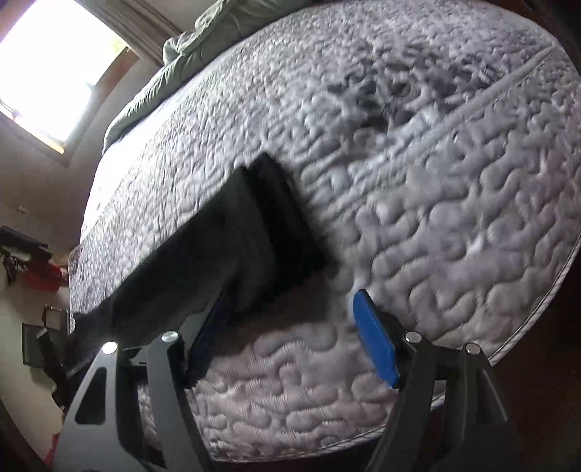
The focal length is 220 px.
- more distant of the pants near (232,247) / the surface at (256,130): the surface at (256,130)
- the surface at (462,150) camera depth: 12.0cm
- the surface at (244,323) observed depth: 16.0cm
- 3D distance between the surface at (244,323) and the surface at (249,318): 0.7cm
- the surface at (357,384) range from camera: 11.0cm
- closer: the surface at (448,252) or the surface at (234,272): the surface at (448,252)
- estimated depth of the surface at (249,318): 16.0cm
